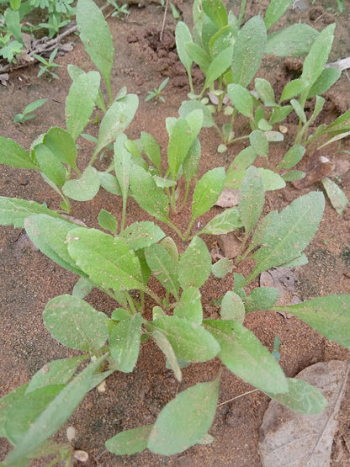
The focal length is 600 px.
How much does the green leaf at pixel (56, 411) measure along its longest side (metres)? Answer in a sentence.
The estimate for the length of the green leaf at pixel (56, 411) is 0.065 meters.
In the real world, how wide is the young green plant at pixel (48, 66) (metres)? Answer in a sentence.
The width across the young green plant at pixel (48, 66) works out to 0.020 meters.
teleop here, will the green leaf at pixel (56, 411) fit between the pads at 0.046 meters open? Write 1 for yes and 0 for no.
1
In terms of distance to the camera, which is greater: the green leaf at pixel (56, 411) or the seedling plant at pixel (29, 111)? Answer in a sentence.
Between the green leaf at pixel (56, 411) and the seedling plant at pixel (29, 111), the object deeper in the scene is the seedling plant.
